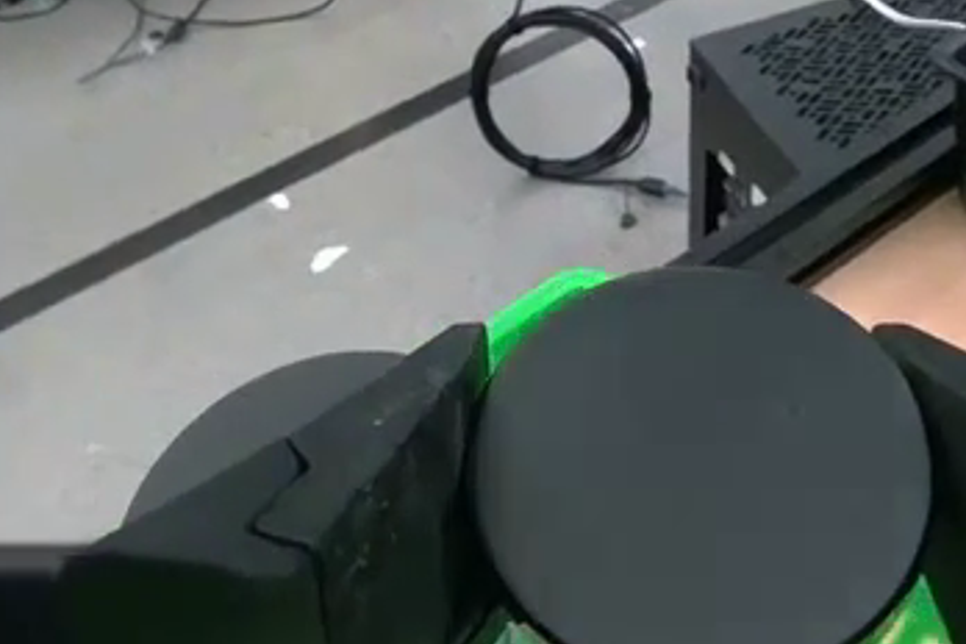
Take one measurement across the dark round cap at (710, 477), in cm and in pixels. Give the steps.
Real size ≈ 4.3 cm
Edge pixels: (476, 477), (931, 477)
Apparent size = 931 - 476 = 455 px
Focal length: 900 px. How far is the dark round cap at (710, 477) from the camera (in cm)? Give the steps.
Depth = focal length × real size / apparent size = 900 × 4.3 / 455 = 8.5 cm
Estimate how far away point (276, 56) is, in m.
1.788
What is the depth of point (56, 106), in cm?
172.8
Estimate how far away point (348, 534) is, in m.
0.063
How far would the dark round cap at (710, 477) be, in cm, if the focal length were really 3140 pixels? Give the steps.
Depth = focal length × real size / apparent size = 3140 × 4.3 / 455 = 29.7 cm
